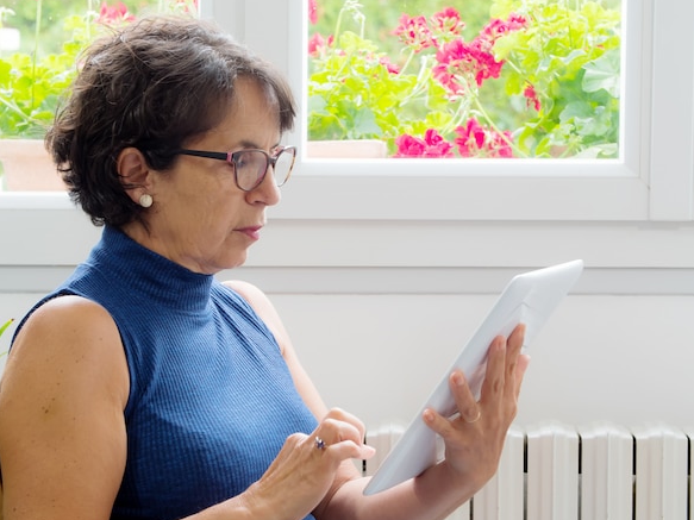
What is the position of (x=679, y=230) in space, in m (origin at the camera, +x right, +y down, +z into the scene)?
(0.66, -0.06, 1.90)

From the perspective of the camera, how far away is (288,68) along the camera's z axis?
75.6 inches

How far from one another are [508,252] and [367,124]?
42 cm

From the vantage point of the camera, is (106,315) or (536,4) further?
(536,4)

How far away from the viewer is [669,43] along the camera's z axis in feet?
6.17

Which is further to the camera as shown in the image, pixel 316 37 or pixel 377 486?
pixel 316 37

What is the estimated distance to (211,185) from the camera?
47.6 inches

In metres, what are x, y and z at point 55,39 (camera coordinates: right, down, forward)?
(-0.63, -0.48, 2.08)

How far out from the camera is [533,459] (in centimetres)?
178

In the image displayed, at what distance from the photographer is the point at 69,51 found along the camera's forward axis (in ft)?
6.78

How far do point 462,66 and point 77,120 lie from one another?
3.43ft

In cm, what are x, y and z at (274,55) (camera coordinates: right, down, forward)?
(-15, -41, 191)

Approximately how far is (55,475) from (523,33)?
140cm

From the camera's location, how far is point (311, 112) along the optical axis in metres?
2.03

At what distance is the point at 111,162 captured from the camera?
1.20m

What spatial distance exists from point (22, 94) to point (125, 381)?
3.78 feet

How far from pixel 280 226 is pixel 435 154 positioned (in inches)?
14.6

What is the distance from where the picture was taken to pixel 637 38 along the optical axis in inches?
75.1

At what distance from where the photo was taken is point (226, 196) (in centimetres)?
122

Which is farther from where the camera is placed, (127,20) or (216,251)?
(127,20)

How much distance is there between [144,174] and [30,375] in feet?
0.98
